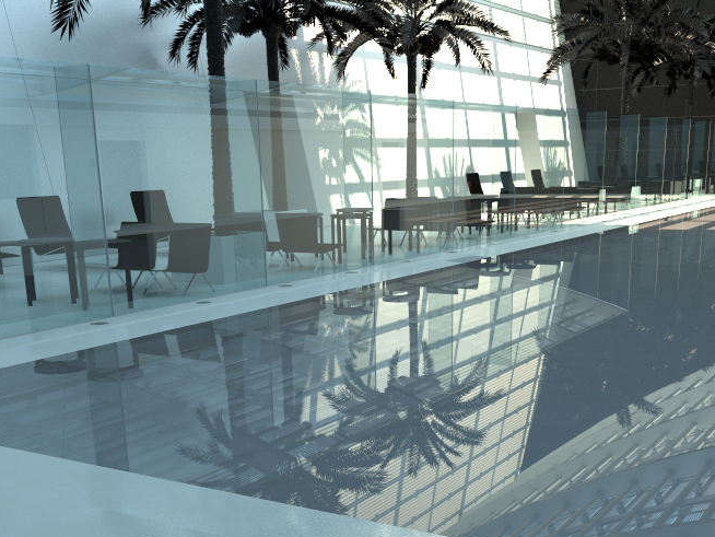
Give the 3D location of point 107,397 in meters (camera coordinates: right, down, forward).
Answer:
(-1.89, 0.97, 7.18)

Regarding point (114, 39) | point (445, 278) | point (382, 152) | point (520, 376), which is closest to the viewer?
point (520, 376)

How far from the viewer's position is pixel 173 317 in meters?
10.8

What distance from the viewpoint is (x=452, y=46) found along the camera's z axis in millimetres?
24007

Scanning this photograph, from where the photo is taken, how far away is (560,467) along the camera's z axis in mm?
5248

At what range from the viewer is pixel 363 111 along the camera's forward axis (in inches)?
597

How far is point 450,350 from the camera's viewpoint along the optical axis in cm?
869

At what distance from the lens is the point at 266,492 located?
4.94 meters

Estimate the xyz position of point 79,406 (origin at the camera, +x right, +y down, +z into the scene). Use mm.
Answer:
(-2035, 999, 6923)

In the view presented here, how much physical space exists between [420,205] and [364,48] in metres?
12.5

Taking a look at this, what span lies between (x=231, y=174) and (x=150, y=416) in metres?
6.33

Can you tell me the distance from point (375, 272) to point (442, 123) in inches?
152

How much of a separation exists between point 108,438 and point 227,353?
9.06ft

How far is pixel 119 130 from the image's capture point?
10.9 metres

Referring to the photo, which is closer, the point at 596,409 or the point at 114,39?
the point at 596,409

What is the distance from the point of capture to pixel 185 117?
11.8 m

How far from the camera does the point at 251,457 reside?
18.3ft

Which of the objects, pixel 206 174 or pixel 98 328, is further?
pixel 206 174

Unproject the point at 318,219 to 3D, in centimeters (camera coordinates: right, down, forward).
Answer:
(-56, -69, 1424)

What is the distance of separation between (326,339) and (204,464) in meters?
3.99

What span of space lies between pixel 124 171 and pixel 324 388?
15.7 feet

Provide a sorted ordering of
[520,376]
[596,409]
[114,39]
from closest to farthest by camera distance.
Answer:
[596,409]
[520,376]
[114,39]

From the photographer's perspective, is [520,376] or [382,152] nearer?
[520,376]
